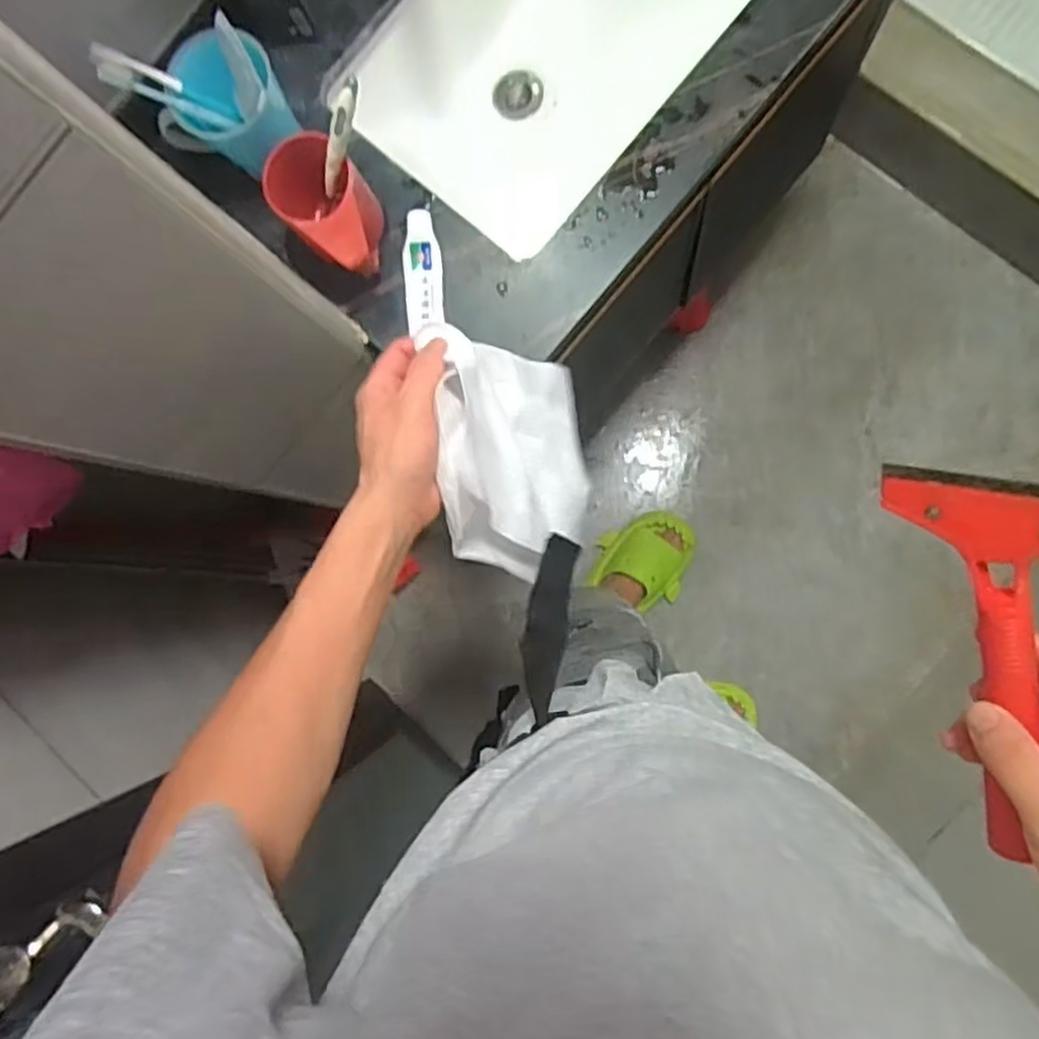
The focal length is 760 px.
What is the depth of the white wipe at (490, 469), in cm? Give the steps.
Opposite edges: (486, 344), (527, 584)
True span ≈ 17.6 cm
Apparent span = √((527 - 486)² + (584 - 344)²) = 243 px
Depth = focal length · true span / apparent span = 760 · 17.6 / 243 = 55.0 cm
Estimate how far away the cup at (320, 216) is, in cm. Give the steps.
Opposite edges: (269, 156), (378, 269)
True span ≈ 14.1 cm
Apparent span = √((378 - 269)² + (269 - 156)²) = 157 px
Depth = focal length · true span / apparent span = 760 · 14.1 / 157 = 68.3 cm
